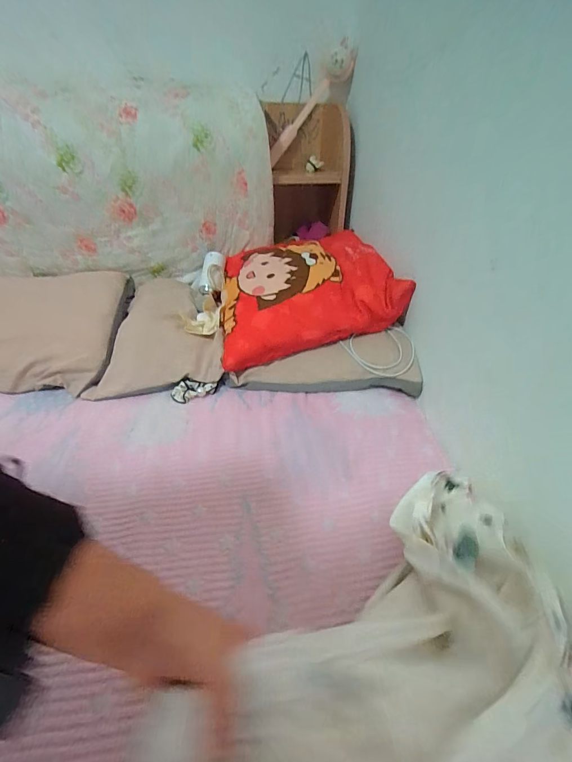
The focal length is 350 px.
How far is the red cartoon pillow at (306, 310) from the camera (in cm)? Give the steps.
Opposite edges: (223, 340), (415, 284)
Actual size ≈ 43.6 cm
Size in pixels = √((415 - 223)² + (340 - 284)²) = 200 px
Distance from the camera = focal length · actual size / size in pixels = 350 · 43.6 / 200 = 76.3 cm
